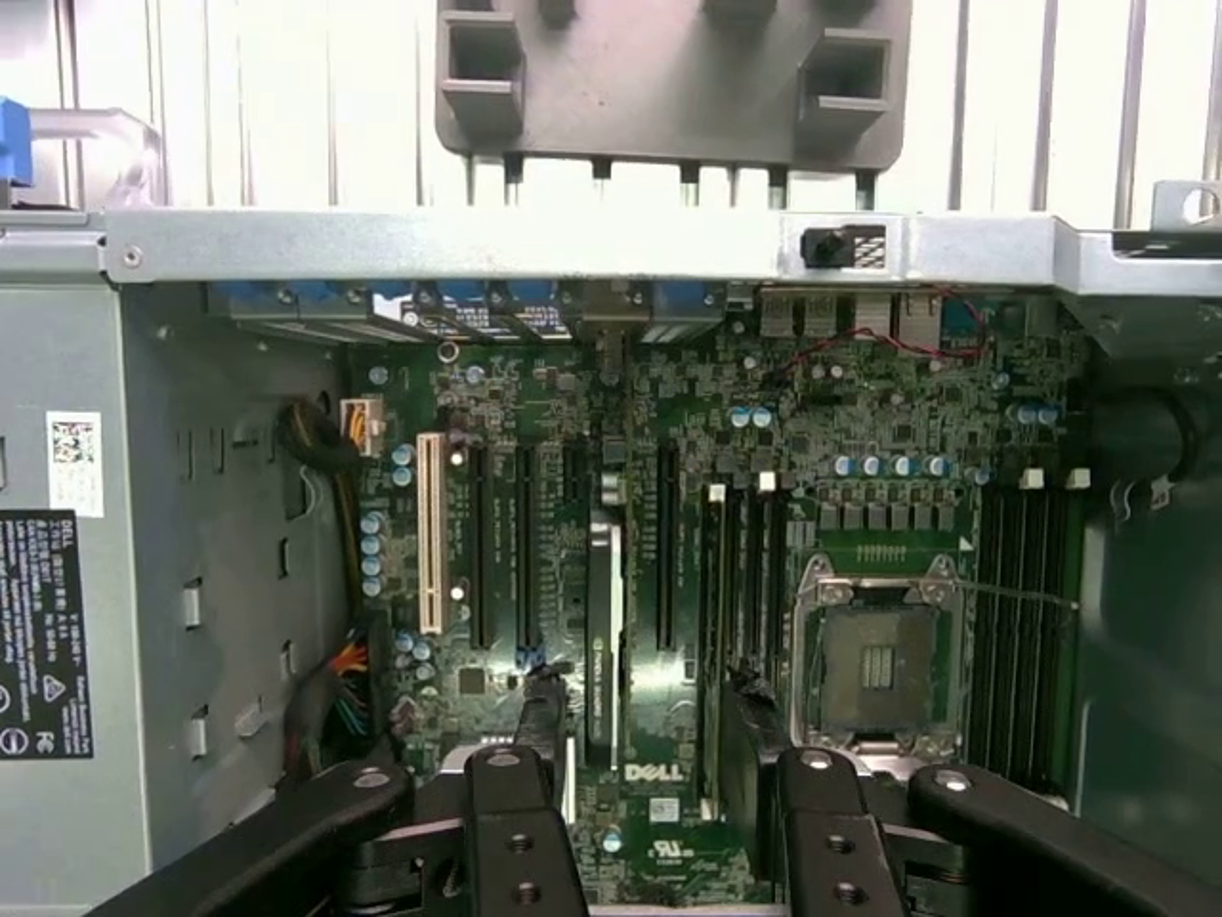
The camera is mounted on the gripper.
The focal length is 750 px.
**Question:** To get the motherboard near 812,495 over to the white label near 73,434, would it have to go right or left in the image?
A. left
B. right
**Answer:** A.

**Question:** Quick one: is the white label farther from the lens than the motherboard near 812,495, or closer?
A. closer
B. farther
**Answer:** A.

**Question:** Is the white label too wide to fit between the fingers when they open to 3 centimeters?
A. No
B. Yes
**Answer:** A.

